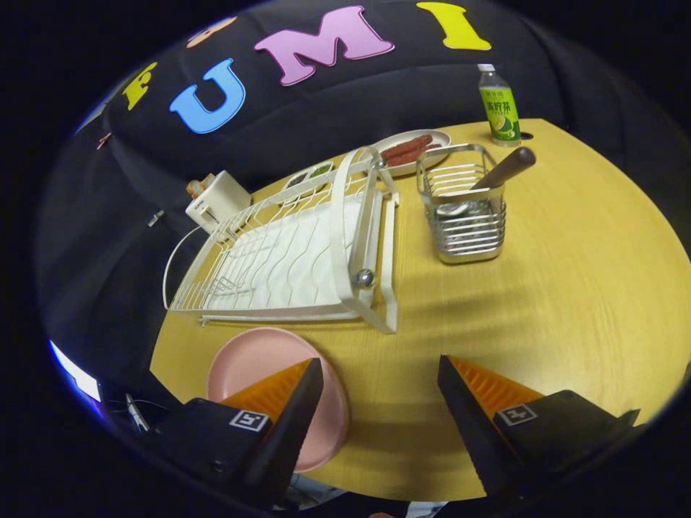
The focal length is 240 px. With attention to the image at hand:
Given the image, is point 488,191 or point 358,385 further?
point 358,385

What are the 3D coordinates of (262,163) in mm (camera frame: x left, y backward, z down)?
(306, -739, -385)

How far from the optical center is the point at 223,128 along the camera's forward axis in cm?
60.0

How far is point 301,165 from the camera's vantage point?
741 millimetres

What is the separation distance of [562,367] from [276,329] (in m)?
0.287

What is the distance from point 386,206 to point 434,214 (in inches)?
5.96

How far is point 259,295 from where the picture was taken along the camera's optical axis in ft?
1.196

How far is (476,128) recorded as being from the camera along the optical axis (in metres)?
0.423

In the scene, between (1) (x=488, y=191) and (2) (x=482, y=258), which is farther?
(2) (x=482, y=258)

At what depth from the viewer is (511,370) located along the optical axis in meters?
0.127

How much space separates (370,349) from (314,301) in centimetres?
11.1

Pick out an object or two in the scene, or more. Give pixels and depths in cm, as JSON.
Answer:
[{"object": "table", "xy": [562, 302], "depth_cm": 13.6}, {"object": "dish rack", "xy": [288, 252], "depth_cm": 39.9}, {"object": "basket", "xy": [465, 223], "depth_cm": 19.2}]

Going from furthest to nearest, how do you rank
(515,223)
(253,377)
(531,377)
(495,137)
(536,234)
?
1. (495,137)
2. (253,377)
3. (515,223)
4. (536,234)
5. (531,377)

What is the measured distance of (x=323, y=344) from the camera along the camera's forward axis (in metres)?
0.242

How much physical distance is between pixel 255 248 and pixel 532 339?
0.486 metres

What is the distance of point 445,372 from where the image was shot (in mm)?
116

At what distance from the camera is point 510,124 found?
27.5 cm

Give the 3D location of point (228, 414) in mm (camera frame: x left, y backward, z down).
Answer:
(52, -66, 70)
